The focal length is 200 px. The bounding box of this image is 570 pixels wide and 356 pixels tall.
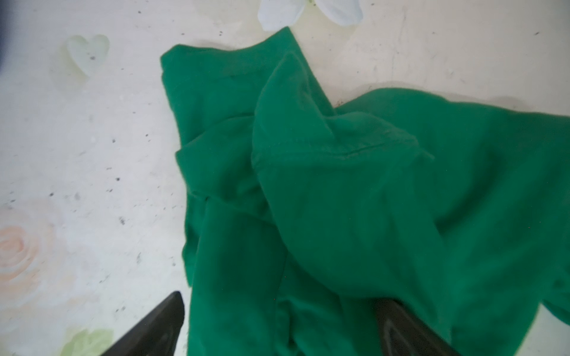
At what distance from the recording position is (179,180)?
15.8 cm

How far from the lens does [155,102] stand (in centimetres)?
16.1

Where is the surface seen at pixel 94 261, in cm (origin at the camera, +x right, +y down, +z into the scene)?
(-14.3, 5.3, 15.3)

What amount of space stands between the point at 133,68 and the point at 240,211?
5.92 inches

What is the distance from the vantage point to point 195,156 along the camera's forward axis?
0.385ft

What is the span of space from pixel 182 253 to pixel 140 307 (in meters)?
0.051

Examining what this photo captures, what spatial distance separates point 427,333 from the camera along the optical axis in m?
0.066

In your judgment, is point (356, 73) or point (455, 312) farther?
point (356, 73)

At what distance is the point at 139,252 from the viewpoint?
0.506 ft

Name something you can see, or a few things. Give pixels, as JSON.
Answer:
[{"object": "cloth", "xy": [339, 184]}]

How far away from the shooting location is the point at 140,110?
160mm

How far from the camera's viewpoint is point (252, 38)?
0.165 m

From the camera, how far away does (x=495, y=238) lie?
0.400 feet

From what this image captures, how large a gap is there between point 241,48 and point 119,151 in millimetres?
125

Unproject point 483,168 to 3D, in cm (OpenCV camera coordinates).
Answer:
(13.3, -1.2, 12.9)

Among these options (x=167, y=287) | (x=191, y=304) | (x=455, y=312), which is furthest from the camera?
(x=167, y=287)

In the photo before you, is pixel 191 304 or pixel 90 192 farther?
pixel 90 192

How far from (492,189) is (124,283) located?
26.3cm
